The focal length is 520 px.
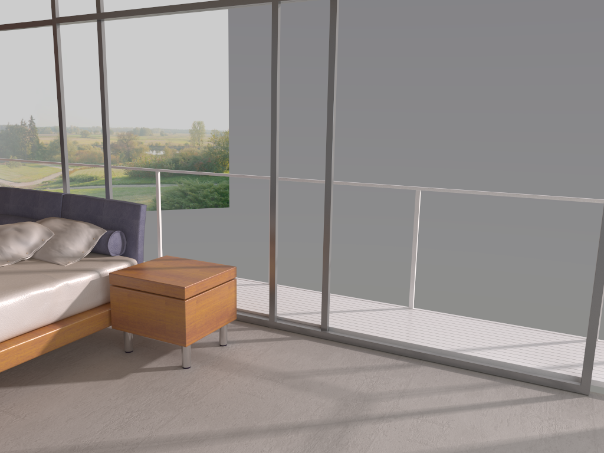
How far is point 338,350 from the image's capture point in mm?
3667

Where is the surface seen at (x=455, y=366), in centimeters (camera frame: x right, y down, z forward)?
(101, 92, 343)

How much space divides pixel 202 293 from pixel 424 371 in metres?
1.51

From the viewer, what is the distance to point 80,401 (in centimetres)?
292

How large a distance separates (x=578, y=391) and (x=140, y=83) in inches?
886

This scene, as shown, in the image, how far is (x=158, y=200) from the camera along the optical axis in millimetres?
5354

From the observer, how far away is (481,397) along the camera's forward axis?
3051mm

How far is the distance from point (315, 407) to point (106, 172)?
9.46 ft

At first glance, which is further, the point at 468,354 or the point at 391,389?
the point at 468,354

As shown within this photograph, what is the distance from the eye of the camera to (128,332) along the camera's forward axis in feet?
11.3

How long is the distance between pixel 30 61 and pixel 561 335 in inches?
885

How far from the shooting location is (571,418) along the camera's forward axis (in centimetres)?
285

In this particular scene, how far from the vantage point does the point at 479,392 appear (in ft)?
10.2

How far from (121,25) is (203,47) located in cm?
352

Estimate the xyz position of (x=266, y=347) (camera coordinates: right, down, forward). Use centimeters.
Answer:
(-25, 85, 368)

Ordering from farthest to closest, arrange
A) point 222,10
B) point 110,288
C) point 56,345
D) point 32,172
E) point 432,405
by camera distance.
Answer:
point 222,10
point 32,172
point 110,288
point 56,345
point 432,405

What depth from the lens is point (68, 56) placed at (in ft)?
70.0

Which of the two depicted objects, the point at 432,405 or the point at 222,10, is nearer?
the point at 432,405

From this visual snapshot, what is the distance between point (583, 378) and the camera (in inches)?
122

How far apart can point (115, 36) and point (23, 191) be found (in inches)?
780

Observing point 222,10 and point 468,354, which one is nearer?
point 468,354

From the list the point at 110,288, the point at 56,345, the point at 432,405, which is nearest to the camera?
the point at 432,405

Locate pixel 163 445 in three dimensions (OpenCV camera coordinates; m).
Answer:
(-0.67, 1.06, 2.53)
